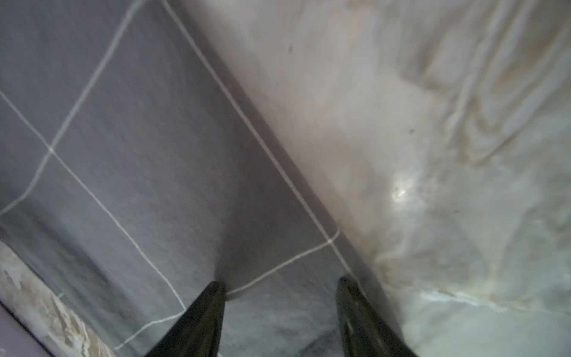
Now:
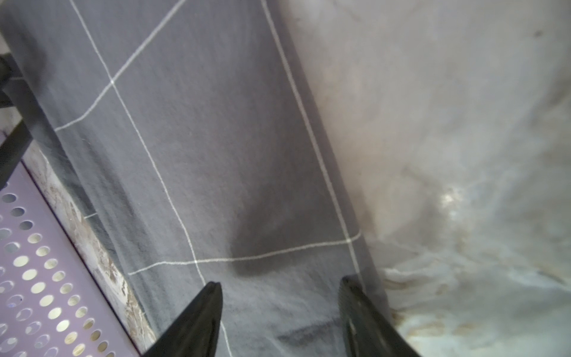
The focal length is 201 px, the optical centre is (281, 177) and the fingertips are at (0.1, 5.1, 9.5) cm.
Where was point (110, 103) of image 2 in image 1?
[54, 172]
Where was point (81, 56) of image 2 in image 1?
[10, 132]
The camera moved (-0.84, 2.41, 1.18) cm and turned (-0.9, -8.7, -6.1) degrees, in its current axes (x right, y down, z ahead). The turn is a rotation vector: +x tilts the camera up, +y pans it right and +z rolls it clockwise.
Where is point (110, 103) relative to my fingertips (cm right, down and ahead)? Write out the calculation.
In image 1: (54, 172)
Lens distortion: small, but non-square pixels can throw off triangulation
Depth ≈ 10.4 cm
Right of the camera ≈ -8.9 cm
Down from the camera ≈ -3.6 cm
Offset = (right, down, depth) − fingertips = (-8.9, -3.6, 10.4) − (0.1, 5.1, 9.5) = (-9.0, -8.7, 0.9) cm
Would the fingertips close on that exact spot? no
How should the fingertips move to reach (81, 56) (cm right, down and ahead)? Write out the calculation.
In image 1: (10, 132)
Lens distortion: small, but non-square pixels can throw off triangulation
Depth ≈ 10.1 cm
Right of the camera ≈ -10.1 cm
Down from the camera ≈ -5.7 cm
Offset = (right, down, depth) − fingertips = (-10.1, -5.7, 10.1) − (0.1, 5.1, 9.5) = (-10.2, -10.8, 0.6) cm
Would the fingertips close on that exact spot? no
